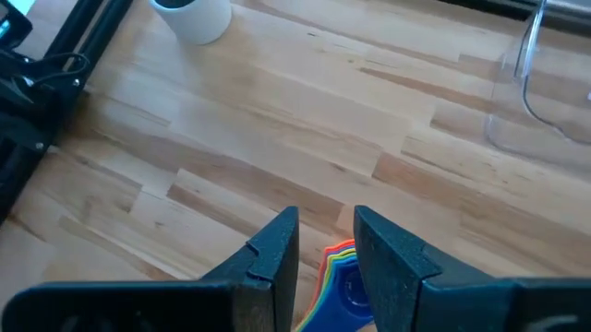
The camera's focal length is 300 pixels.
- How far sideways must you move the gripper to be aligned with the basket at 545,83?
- Estimate: 30.0 centimetres right.
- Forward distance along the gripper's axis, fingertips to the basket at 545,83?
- 29.5 centimetres forward.
